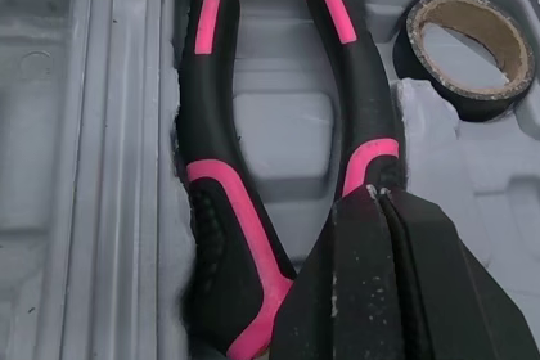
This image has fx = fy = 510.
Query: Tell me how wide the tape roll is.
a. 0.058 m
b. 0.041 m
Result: b
